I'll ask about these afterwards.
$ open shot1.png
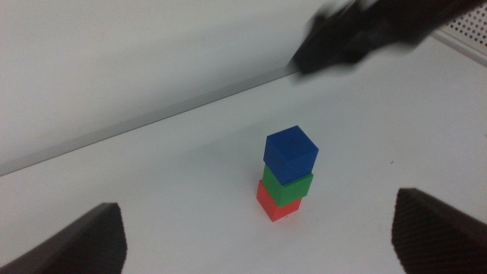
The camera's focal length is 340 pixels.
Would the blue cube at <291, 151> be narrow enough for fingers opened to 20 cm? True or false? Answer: true
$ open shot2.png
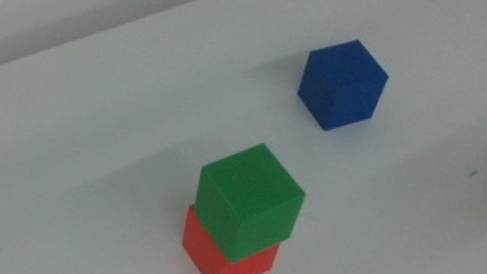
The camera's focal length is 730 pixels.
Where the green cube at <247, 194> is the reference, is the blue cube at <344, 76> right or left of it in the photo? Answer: right
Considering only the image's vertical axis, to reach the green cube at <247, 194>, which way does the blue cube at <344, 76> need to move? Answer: down
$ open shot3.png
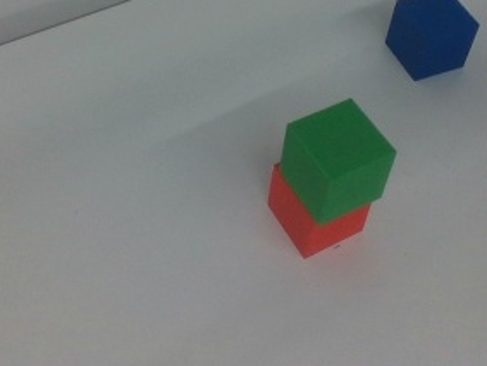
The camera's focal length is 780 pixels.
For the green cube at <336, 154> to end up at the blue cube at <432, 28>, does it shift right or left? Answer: right
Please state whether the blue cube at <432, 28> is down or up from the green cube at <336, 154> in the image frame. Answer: up
